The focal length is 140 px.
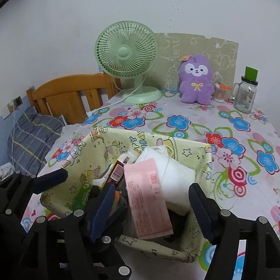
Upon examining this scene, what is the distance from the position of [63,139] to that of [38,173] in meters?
0.29

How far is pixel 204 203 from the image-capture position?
0.07 metres

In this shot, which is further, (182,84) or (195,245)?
(182,84)

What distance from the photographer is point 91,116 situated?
49.8 centimetres

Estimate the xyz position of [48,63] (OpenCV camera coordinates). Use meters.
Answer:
(-0.654, -0.552, 0.704)

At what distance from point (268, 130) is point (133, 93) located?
55.3cm

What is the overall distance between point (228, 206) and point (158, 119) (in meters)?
0.32

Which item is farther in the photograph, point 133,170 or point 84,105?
point 84,105

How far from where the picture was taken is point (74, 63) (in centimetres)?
67.4

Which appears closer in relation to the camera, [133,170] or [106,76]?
[133,170]

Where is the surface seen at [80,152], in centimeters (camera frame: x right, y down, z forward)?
(-9.4, 1.8, 20.6)

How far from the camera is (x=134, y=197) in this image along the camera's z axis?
0.14 meters

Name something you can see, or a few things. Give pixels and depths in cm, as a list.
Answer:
- pink pack (148,198): 14.1 cm
- yellow cartoon-print fabric bin (197,153): 18.8 cm
- white pack (170,176): 16.4 cm
- purple plush (195,79): 45.4 cm

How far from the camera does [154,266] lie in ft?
0.44

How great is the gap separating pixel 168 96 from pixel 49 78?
2.832ft

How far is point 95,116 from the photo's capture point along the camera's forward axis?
0.49 metres

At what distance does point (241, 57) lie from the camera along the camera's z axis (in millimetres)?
401

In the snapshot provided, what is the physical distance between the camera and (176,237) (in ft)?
0.47
